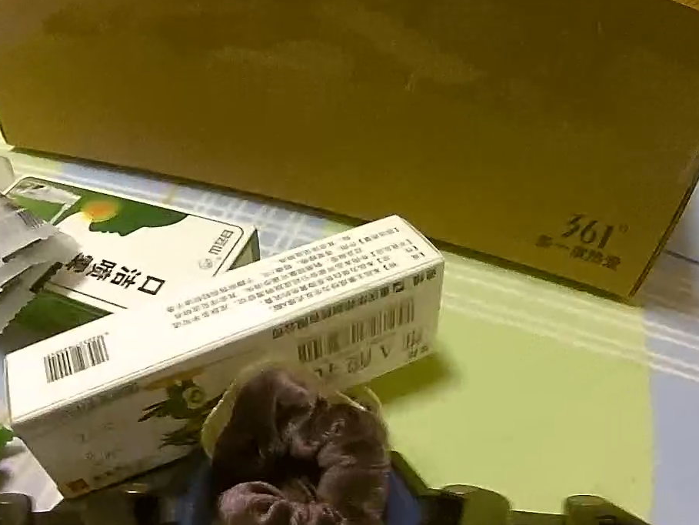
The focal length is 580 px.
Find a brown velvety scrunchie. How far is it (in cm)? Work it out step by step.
Pixel: (299, 459)
Edges: (215, 443), (381, 517)
Size in pixels = √((381 − 215)² + (517 − 443)²) = 182 px
Real size ≈ 4.1 cm
Distance from the camera = focal length × real size ÷ size in pixels = 580 × 4.1 ÷ 182 = 13.1 cm
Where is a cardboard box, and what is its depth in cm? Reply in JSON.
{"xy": [504, 66], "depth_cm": 16.5}
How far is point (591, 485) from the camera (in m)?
0.17
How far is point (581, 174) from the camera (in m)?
0.18
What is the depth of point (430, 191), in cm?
21.8
